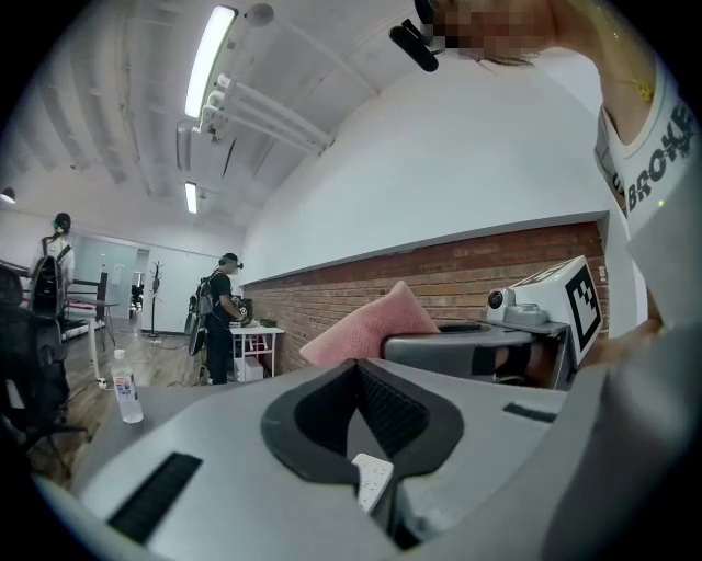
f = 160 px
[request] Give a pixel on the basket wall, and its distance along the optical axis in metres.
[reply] The camera can't see the basket wall from here.
[request] So how far is point (x=236, y=289) from the brick wall at pixel (x=484, y=268)? Answer in metres.
[reply] roughly 5.08 m
[request] Check whether the distance from the camera to point (x=348, y=268) is below 0.6 m. Yes or no?
[reply] No
